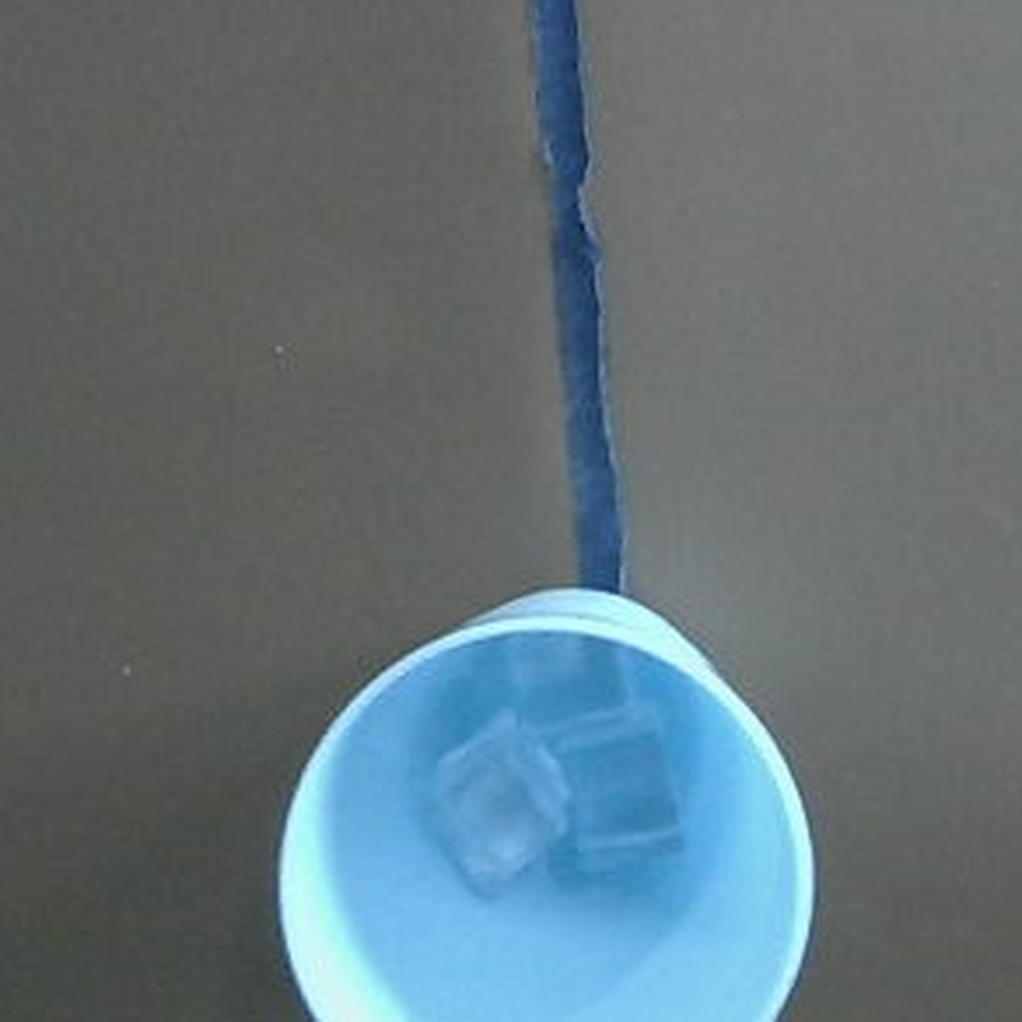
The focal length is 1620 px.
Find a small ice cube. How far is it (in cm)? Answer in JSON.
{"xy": [502, 789], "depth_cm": 32.2}
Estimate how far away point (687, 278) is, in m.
0.327
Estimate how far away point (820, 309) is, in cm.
32.6
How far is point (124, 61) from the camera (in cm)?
32.9
